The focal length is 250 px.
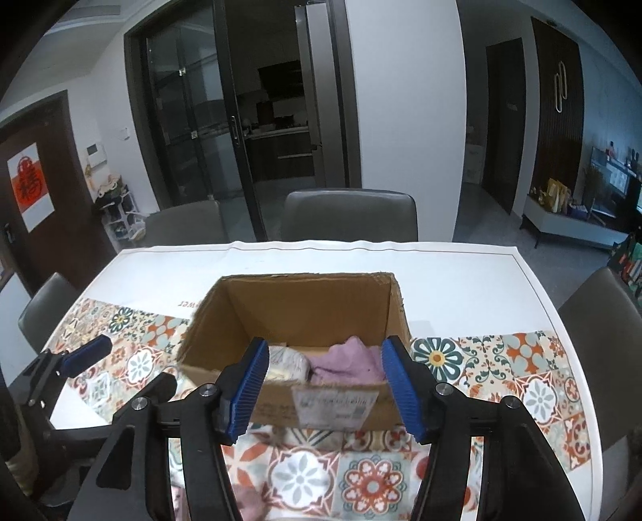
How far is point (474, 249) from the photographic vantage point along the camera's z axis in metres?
0.543

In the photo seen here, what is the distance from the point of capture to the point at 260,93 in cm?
266.5

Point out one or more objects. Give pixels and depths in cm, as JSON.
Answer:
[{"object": "open cardboard box", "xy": [281, 405], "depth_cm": 21.8}, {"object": "pink-purple towel", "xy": [347, 359], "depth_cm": 31.9}, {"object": "table", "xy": [462, 273], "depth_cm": 48.5}, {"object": "white printed soft roll", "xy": [287, 361], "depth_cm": 33.7}]

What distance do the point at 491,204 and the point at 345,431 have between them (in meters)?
3.058

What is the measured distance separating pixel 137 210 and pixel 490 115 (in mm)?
4046

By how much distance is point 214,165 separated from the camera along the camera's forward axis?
4.784 feet

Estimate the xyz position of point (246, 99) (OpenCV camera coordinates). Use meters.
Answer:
(-1.114, -2.513, 2.720)

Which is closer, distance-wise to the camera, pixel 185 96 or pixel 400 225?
pixel 400 225

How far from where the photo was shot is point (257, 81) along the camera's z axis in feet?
8.172

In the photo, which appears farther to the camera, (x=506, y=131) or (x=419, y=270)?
(x=506, y=131)

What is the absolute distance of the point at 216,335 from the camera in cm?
29.2

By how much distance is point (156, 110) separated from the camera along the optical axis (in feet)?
3.807

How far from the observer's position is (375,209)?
0.602 m

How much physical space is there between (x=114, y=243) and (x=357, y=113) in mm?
2149

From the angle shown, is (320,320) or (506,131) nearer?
(320,320)

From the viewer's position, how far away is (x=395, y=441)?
25.5 cm

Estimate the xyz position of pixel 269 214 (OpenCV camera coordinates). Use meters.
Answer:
(-0.571, -0.637, 2.443)

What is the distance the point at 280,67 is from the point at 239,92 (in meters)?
0.695
